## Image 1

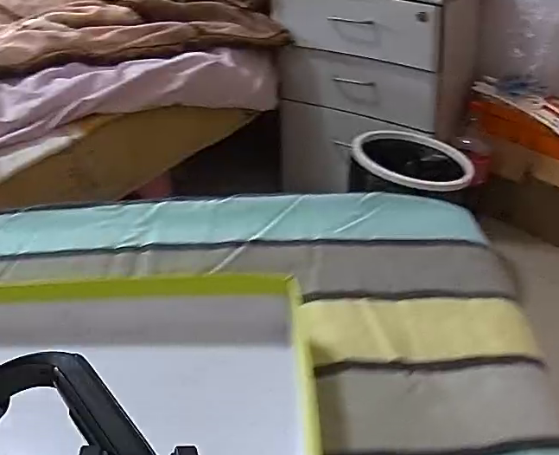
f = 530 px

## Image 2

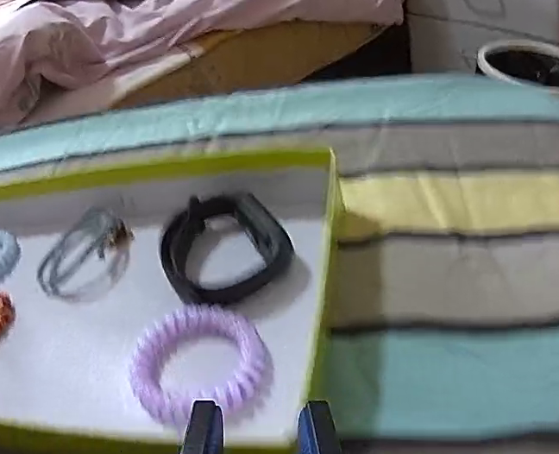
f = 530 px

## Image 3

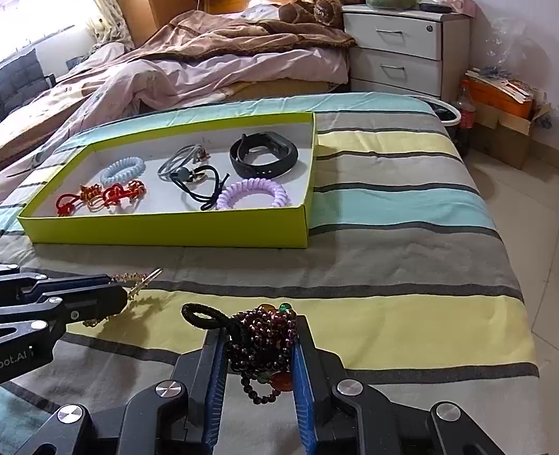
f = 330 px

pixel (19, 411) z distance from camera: 0.132 m
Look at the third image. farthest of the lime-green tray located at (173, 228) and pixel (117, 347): the lime-green tray located at (173, 228)
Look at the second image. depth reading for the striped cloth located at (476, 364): 0.179 m
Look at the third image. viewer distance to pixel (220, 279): 0.203 m
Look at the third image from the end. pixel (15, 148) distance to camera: 0.792 m
